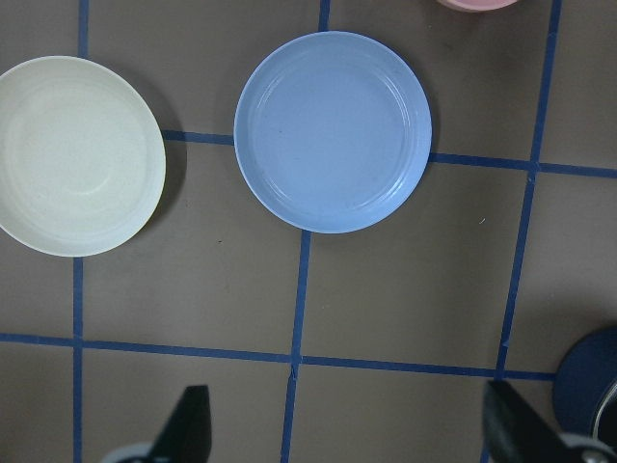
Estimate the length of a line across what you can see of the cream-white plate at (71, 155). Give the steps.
Actual size ≈ 20.0 cm
Opposite edges: (83, 59), (83, 257)
Size in the image = 257 - 59 = 198 px
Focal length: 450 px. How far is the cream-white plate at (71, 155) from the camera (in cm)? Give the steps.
Depth = focal length × actual size / size in the image = 450 × 20.0 / 198 = 45.5 cm
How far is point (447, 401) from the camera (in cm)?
52.9
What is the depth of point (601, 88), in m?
0.477
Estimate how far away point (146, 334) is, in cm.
51.1
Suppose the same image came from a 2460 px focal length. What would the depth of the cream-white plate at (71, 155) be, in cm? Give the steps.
Depth = focal length × actual size / size in the image = 2460 × 20.0 / 198 = 248.5 cm
